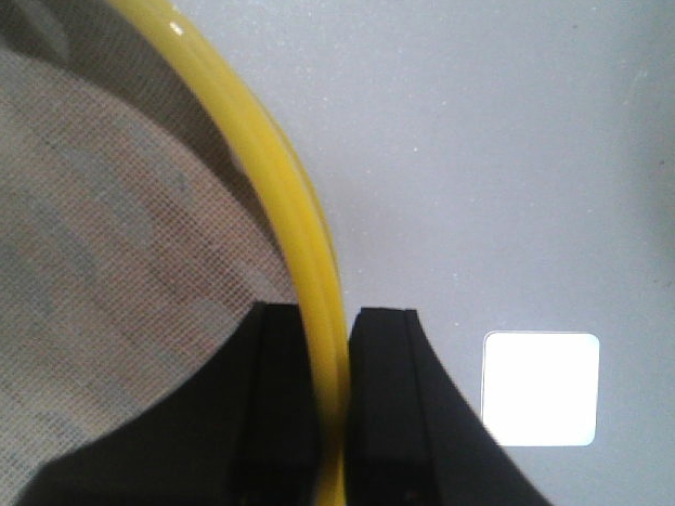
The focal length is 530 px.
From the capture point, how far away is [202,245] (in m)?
0.160

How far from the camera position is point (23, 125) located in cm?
15.6

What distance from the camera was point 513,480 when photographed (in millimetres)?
70

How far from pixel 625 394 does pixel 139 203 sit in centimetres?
16.8

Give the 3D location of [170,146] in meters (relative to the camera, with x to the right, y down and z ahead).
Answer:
(-0.049, -0.031, 0.153)

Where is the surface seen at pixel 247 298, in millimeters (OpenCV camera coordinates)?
(-27, 14, 161)

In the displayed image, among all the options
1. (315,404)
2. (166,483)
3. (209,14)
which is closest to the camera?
(166,483)

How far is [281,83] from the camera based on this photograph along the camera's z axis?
165mm

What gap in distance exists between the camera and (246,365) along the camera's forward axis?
9.0 cm

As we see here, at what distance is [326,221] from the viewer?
0.170 meters

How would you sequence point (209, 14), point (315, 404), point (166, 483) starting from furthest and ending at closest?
1. point (209, 14)
2. point (315, 404)
3. point (166, 483)

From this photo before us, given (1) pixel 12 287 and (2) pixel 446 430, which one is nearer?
(2) pixel 446 430

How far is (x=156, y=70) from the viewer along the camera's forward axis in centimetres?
14.8

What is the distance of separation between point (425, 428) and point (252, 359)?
0.102 feet

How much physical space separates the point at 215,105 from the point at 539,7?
121 millimetres

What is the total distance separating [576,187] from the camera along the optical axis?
0.567 ft

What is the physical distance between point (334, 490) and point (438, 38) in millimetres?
134

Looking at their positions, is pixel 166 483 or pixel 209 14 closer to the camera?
pixel 166 483

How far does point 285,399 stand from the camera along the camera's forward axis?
8.5 cm

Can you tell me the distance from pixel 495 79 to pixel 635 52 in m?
0.046

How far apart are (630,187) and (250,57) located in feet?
0.422

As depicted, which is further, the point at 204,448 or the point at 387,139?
the point at 387,139

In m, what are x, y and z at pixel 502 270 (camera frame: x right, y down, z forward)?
(0.054, 0.006, 0.175)
